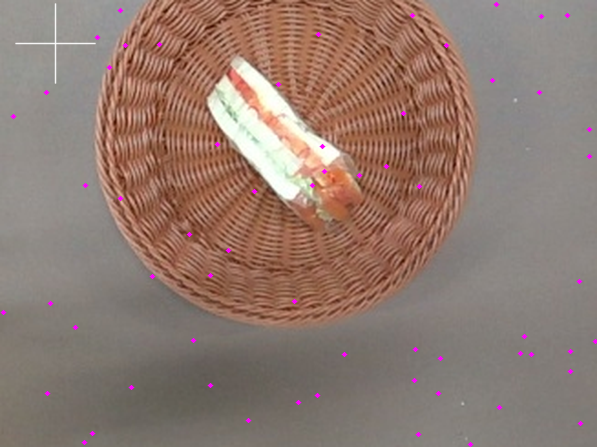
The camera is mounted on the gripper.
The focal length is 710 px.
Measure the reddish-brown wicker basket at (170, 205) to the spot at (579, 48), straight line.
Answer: Around 364mm, point to point.
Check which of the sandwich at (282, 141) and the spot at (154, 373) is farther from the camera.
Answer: The spot at (154, 373) is the farther one.
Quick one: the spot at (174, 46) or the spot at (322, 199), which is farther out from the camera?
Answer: The more distant is the spot at (174, 46).
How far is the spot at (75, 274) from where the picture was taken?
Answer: It's 618mm away.
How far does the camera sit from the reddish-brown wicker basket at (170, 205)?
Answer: Its depth is about 595mm.
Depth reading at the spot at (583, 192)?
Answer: Depth: 620mm.
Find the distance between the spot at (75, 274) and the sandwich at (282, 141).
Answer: Looks like 241mm.
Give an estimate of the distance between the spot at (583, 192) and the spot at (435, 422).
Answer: It comes to 245mm.
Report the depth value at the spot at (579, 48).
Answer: That's 600mm.
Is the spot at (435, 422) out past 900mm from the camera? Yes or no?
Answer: No.
